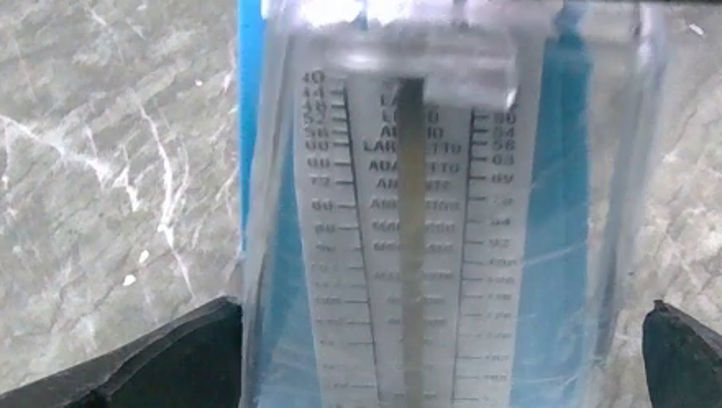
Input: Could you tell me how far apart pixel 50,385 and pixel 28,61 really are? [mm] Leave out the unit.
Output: 280
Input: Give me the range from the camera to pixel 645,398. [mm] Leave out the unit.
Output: 239
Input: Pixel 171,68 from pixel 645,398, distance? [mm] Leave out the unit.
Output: 247
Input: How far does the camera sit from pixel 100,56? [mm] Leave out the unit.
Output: 344
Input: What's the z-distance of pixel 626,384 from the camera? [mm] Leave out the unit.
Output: 242
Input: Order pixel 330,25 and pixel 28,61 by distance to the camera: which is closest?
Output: pixel 330,25
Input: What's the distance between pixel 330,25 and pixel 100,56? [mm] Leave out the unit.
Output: 290
